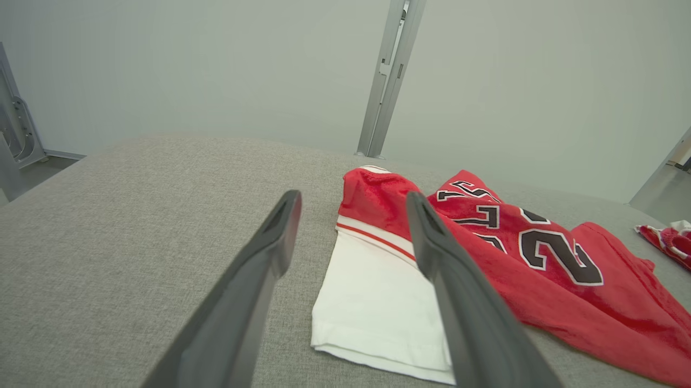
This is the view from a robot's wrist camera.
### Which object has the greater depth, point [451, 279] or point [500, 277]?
point [500, 277]

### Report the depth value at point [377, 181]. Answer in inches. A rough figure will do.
10 inches

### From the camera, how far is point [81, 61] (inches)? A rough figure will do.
26 inches

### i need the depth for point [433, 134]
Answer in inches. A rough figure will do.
30 inches

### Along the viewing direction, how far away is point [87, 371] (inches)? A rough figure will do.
6 inches

